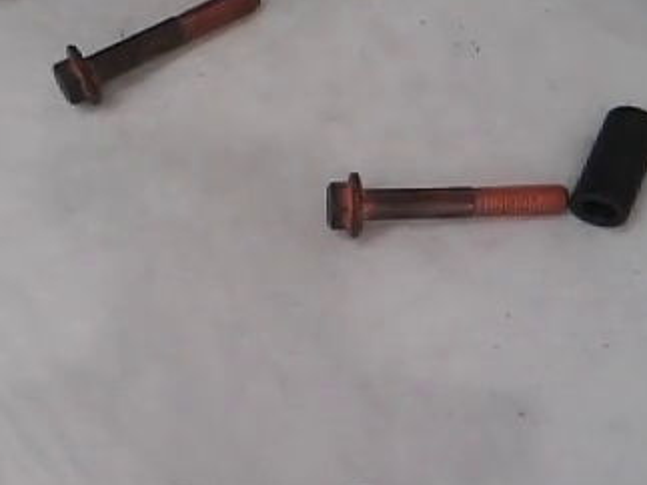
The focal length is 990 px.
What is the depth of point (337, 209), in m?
0.300
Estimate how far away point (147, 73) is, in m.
0.329
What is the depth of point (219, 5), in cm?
32.8
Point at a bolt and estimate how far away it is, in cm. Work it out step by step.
Pixel: (81, 77)
Edge pixels: (59, 83), (239, 19)
Size in pixels = sqrt((239 - 59)^2 + (83 - 19)^2) = 191 px
Actual size: about 6.5 cm
Depth = focal length * actual size / size in pixels = 990 * 6.5 / 191 = 33.7 cm
